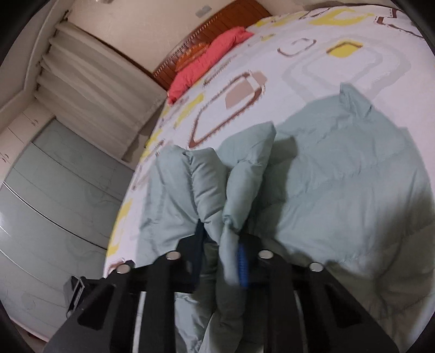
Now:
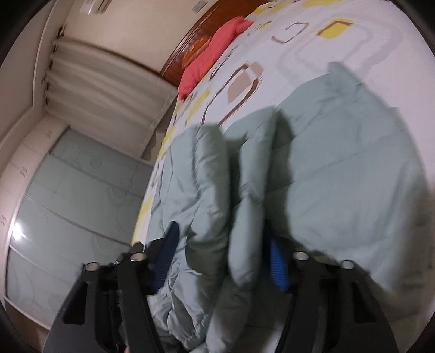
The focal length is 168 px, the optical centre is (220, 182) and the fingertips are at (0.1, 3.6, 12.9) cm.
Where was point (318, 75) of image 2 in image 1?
[329, 92]
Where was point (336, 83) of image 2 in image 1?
[348, 102]
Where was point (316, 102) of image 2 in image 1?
[329, 118]
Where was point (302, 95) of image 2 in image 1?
[313, 109]
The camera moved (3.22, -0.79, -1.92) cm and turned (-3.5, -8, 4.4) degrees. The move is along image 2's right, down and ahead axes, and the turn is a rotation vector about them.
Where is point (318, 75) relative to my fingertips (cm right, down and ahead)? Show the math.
Same point in image 1: (329, 92)
Lens distortion: too large to triangulate
Depth by eye: about 16.3 cm
Right of the camera: about 13.2 cm
Down from the camera: about -14.6 cm
From the fingertips = (right, down, depth) - fingertips = (13.2, -14.6, 16.3) - (0.1, 3.6, 12.9) = (13.1, -18.2, 3.4) cm
Would closing now pinch that exact spot? no
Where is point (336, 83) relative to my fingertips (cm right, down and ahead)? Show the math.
Same point in image 1: (348, 102)
Lens distortion: too large to triangulate
Depth by eye: about 12.2 cm
Right of the camera: about 12.4 cm
Down from the camera: about -10.6 cm
From the fingertips = (right, down, depth) - fingertips = (12.4, -10.6, 12.2) - (0.1, 3.6, 12.9) = (12.3, -14.2, -0.7) cm
Would closing now pinch that exact spot? no
